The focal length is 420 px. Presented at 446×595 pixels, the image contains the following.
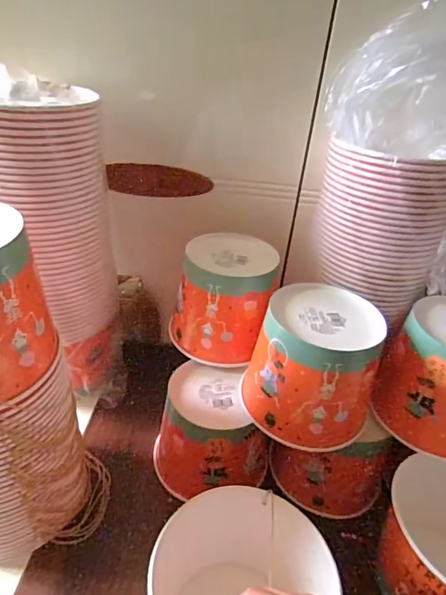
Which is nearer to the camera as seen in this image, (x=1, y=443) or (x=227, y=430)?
(x=1, y=443)

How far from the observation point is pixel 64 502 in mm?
491

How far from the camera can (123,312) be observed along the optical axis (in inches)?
28.02

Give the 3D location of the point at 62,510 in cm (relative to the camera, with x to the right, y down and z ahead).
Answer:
(-19.1, 25.3, 49.3)

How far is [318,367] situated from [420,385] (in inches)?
5.22

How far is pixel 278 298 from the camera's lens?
48.0 centimetres

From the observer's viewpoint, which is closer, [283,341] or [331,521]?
[283,341]

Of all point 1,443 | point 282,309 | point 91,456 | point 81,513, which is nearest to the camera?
point 1,443

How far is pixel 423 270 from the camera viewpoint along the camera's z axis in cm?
51.0

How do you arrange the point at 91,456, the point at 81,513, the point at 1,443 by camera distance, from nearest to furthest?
the point at 1,443, the point at 81,513, the point at 91,456

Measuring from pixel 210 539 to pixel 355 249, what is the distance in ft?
1.229

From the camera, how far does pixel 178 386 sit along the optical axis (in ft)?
1.793

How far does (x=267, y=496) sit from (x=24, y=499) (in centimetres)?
25.3

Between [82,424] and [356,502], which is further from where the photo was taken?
[82,424]

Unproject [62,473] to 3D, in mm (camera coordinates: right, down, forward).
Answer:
(-183, 200, 473)

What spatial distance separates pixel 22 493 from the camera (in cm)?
42.6

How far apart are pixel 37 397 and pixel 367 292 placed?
0.399 metres

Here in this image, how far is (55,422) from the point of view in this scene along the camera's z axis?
432mm

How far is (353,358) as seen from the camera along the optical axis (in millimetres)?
432

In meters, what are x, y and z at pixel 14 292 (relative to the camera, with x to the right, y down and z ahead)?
(-0.172, -0.004, 0.342)

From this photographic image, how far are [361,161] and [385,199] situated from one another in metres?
0.050

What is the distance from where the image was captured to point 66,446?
1.552 ft

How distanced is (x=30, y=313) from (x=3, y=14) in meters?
0.483
